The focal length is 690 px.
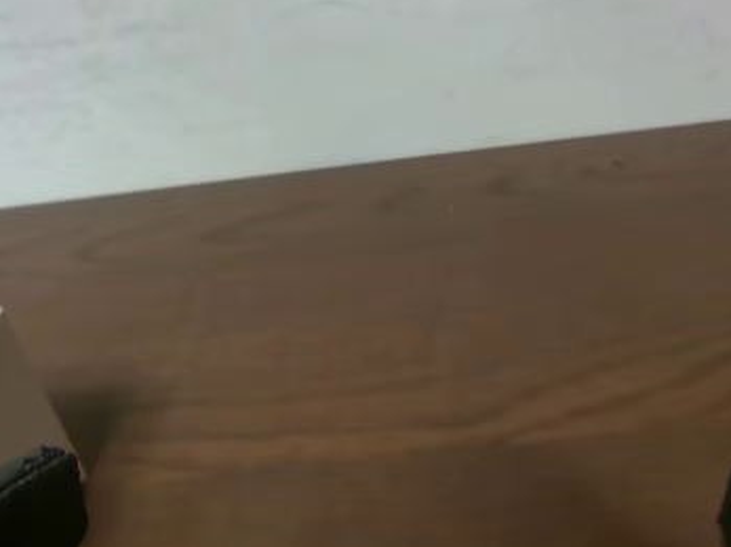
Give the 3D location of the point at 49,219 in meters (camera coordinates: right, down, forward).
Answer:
(-0.275, -0.047, 0.606)

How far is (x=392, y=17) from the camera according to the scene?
0.551 m

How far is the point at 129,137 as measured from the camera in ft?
1.978

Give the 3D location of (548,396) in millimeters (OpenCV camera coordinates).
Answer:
(92, 62, 339)

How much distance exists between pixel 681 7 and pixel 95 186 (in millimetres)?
530

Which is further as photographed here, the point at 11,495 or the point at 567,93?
the point at 567,93

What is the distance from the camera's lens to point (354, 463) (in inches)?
12.64

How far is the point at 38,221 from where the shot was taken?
0.604 m

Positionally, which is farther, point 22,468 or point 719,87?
point 719,87

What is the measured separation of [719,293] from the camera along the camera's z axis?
38.9 centimetres

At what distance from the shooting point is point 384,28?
1.823ft

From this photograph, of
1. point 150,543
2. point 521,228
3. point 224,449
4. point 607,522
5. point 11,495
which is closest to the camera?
point 11,495

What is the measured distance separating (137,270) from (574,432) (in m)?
0.334

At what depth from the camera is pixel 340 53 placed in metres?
0.566

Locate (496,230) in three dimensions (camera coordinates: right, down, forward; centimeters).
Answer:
(9.4, -3.1, 48.8)

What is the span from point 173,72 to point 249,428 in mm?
346

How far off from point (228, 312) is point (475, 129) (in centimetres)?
28.7

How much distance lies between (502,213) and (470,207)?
2.8cm

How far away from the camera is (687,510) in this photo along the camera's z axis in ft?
0.897

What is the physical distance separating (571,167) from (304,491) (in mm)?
365

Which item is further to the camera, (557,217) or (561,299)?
(557,217)

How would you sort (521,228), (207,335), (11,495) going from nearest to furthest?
(11,495)
(207,335)
(521,228)

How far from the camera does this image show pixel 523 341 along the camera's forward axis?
0.377 meters
